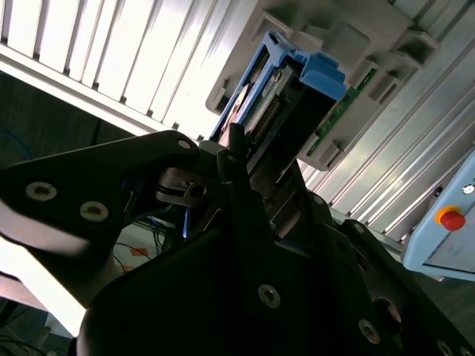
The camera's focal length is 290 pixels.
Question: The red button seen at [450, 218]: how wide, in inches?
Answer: Close to 1.1 inches.

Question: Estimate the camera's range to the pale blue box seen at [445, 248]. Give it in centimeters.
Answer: The depth is 47.9 centimeters.

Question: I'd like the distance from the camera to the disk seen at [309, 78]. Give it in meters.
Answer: Approximately 0.118 meters.

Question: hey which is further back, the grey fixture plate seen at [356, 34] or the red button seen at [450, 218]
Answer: That would be the red button.

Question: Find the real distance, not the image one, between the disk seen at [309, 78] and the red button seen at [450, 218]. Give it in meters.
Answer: They're about 0.427 meters apart.

